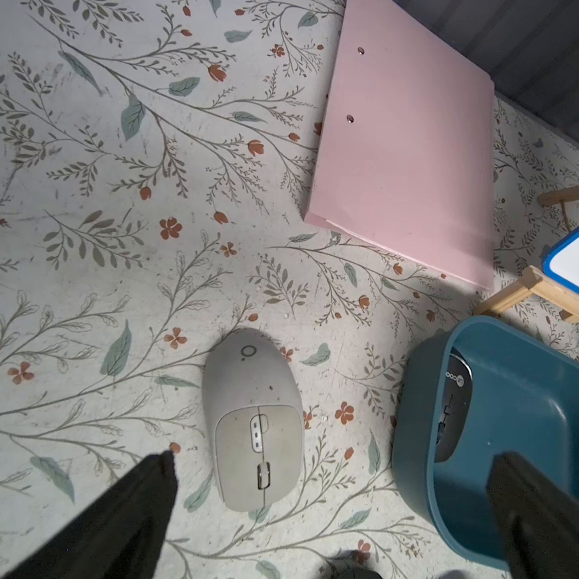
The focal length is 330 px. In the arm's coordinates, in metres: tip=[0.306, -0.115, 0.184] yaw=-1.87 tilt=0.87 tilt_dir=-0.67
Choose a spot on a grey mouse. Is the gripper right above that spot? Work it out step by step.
Grey mouse: at (253, 420)
Spot straight below the gripper: (243, 430)
Error right in the picture ≈ 0.007 m
Error up in the picture ≈ 0.005 m
Picture right, in the arm's axes = (cos(yaw), sin(yaw)) = (cos(-1.87), sin(-1.87)) = (-0.295, -0.956)
Picture up, in the arm's axes = (-sin(yaw), cos(yaw)) = (0.956, -0.295)
Move = error right × picture right + error up × picture up = 0.007 × (-0.295, -0.956) + 0.005 × (0.956, -0.295) = (0.003, -0.008) m
Goal = tip + move = (0.306, -0.115) + (0.003, -0.008) = (0.309, -0.123) m
Length of the move = √(0.003² + (-0.008)²) = 0.009 m
Lined up (within 0.02 m)? 0.009 < 0.02, so yes
